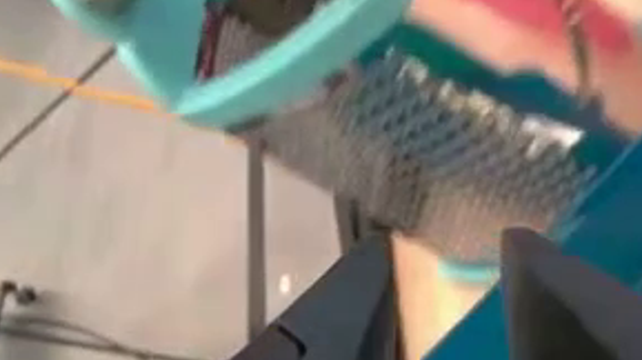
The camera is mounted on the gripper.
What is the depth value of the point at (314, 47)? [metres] 0.215 metres.
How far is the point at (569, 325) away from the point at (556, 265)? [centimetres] 1.4 centimetres.
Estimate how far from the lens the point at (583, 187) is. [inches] 11.3 inches.
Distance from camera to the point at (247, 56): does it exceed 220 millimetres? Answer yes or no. Yes.
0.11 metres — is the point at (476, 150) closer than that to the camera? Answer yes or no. No.
